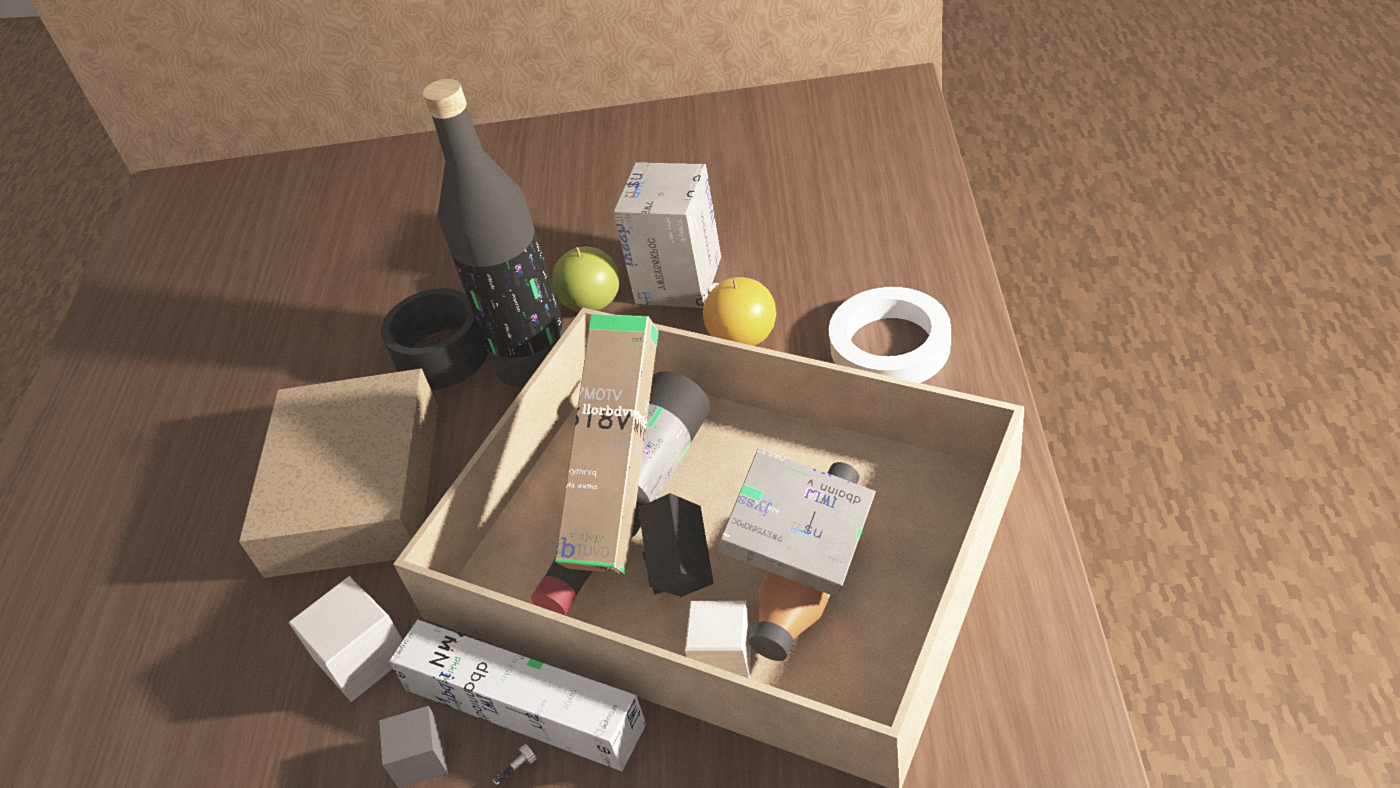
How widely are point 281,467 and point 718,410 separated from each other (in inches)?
15.03

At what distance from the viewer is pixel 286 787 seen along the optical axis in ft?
2.909

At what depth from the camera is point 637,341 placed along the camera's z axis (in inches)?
36.70

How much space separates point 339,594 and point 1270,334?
5.596ft

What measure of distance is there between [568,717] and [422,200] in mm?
732

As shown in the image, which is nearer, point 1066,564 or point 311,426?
point 1066,564

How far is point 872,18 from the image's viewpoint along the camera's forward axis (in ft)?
4.547

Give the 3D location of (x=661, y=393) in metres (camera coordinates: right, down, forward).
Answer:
(-0.033, 0.000, 1.024)

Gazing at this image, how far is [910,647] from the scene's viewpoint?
89.0 centimetres

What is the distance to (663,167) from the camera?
3.796 ft

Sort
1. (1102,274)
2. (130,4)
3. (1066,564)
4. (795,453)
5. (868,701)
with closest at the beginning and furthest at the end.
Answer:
1. (868,701)
2. (1066,564)
3. (795,453)
4. (130,4)
5. (1102,274)

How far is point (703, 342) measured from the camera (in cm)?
104.7

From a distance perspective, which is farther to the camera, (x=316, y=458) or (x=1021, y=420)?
(x=316, y=458)

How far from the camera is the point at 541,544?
1006 mm

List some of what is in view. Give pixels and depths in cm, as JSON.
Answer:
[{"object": "block", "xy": [348, 637], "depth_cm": 90.3}]

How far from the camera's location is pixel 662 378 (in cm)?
103.7

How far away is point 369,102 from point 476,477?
657mm

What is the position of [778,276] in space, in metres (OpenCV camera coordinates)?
(0.078, -0.117, 1.202)
